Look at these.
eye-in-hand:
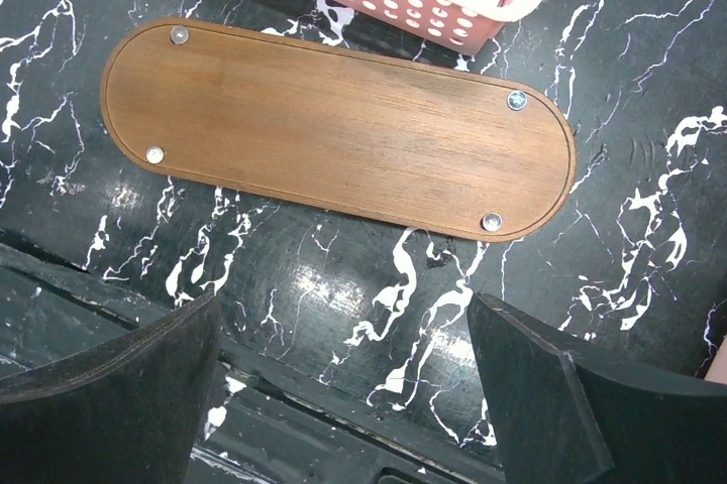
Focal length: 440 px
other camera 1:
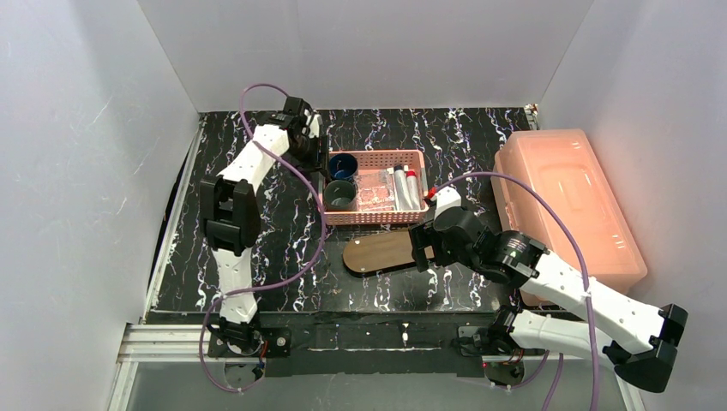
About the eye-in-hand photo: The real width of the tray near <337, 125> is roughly 10 centimetres.
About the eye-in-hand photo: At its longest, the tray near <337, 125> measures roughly 31 centimetres.
